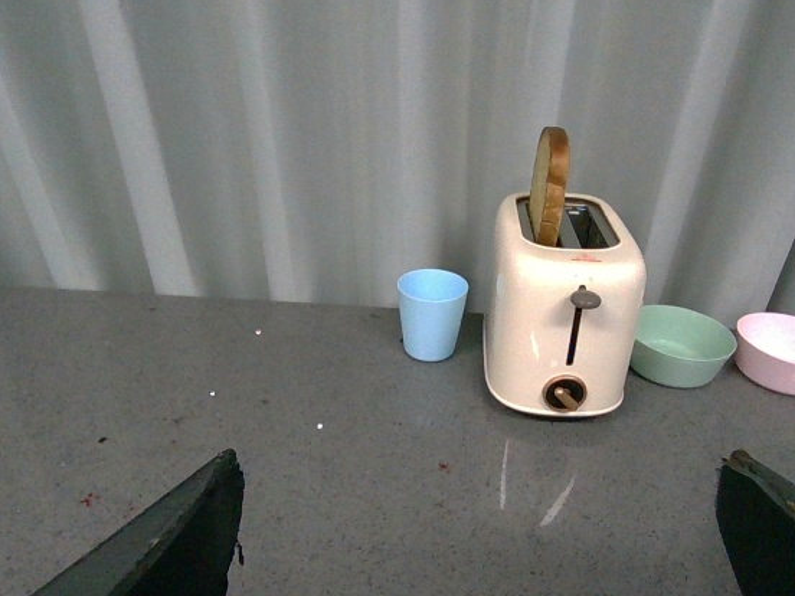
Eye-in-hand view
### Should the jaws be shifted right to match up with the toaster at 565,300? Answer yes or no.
yes

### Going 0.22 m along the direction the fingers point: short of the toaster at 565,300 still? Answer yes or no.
yes

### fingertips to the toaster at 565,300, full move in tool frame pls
right: 0.109 m; down: 0.135 m; forward: 0.362 m

